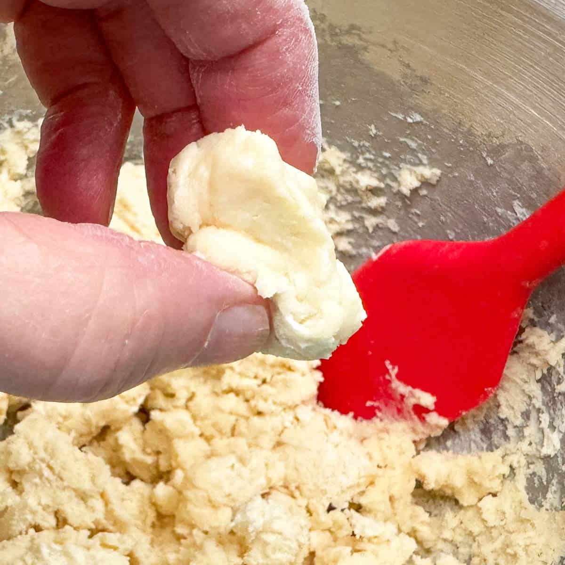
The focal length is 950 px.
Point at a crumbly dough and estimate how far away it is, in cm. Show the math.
Location: (266, 237)
Edges: (197, 141), (341, 342)
Size in the image = √((341 − 197)² + (342 − 141)²) = 247 px
Physical size ≈ 4.7 cm
Distance = focal length × physical size ÷ size in the image = 950 × 4.7 ÷ 247 = 18.1 cm
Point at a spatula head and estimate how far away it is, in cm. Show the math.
Location: (429, 330)
Edges: (332, 407), (510, 262)
Size in the image = √((510 − 332)² + (407 − 262)²) = 230 px
Physical size ≈ 6.2 cm
Distance = focal length × physical size ÷ size in the image = 950 × 6.2 ÷ 230 = 25.6 cm
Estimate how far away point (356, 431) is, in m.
0.260
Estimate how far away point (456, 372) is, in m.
0.255
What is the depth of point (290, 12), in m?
0.189
